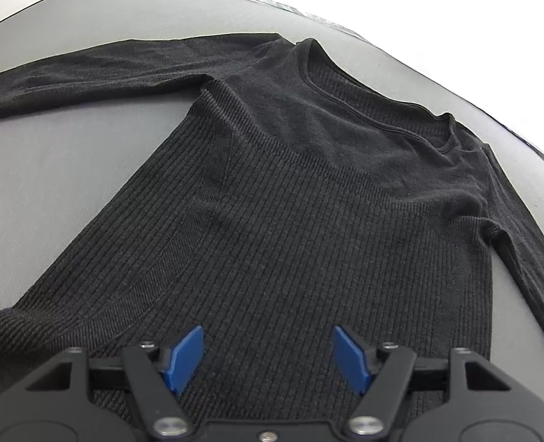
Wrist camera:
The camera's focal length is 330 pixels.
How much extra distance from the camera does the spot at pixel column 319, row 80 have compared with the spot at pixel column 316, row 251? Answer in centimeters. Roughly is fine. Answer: Approx. 13 cm.
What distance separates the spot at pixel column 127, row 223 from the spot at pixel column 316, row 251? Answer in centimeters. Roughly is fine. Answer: Approx. 14 cm.
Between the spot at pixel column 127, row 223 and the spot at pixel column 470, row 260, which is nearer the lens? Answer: The spot at pixel column 127, row 223.
